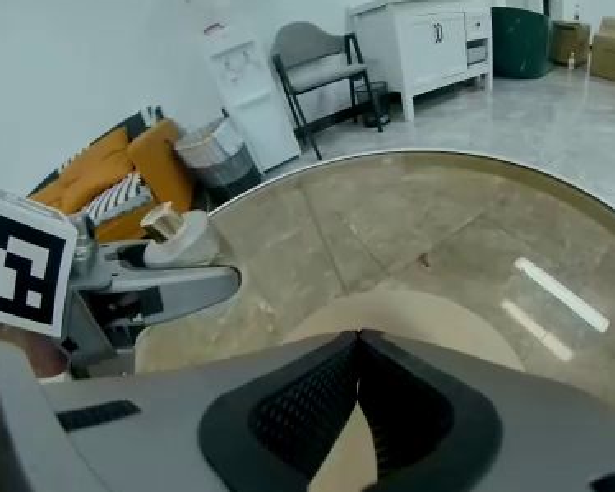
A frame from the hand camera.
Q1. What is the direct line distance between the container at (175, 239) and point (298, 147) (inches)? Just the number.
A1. 56.9

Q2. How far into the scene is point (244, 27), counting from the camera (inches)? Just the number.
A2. 39.5

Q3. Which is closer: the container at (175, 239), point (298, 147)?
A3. container at (175, 239)

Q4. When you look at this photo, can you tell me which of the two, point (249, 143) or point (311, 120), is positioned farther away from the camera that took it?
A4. point (311, 120)

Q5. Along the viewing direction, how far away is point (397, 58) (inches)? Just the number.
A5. 45.3

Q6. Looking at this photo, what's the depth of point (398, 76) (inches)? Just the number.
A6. 48.8

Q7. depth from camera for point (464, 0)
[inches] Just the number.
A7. 36.7

